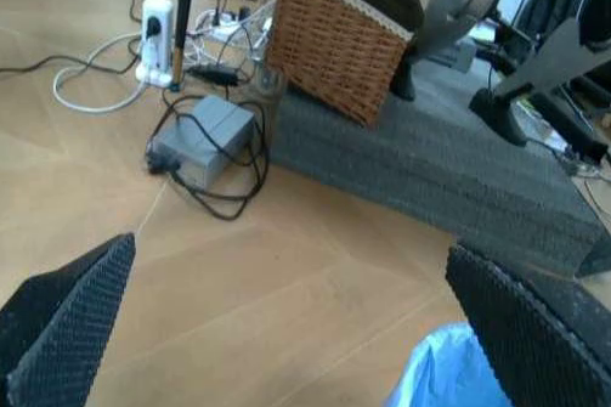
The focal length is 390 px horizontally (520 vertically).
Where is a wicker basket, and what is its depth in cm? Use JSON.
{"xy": [333, 45], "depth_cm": 84.2}
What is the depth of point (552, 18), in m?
1.89
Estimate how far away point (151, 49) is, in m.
1.01
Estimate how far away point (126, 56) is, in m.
1.14
